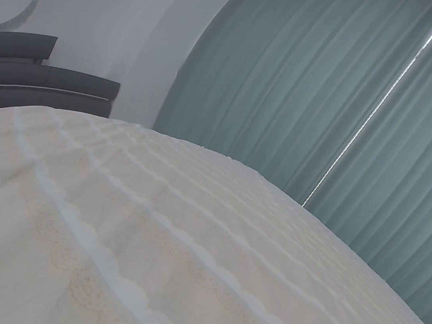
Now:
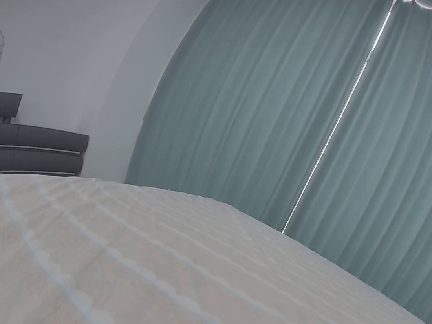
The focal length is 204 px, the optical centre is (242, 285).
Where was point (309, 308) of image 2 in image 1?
[325, 270]
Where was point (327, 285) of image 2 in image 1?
[340, 259]
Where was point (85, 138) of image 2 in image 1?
[116, 85]
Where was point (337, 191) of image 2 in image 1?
[362, 178]
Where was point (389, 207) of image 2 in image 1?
[408, 203]
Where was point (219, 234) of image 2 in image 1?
[252, 195]
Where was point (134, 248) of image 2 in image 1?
[188, 190]
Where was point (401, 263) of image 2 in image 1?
[409, 260]
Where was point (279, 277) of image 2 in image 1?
[301, 241]
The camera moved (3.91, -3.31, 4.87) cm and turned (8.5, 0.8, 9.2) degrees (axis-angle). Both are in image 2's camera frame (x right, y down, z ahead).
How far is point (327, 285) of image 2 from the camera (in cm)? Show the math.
In image 1: (340, 259)
Lens distortion: too large to triangulate
Depth ~ 48.5 cm
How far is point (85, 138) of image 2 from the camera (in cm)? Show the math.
In image 1: (116, 85)
Lens distortion: too large to triangulate
Depth ~ 113.2 cm
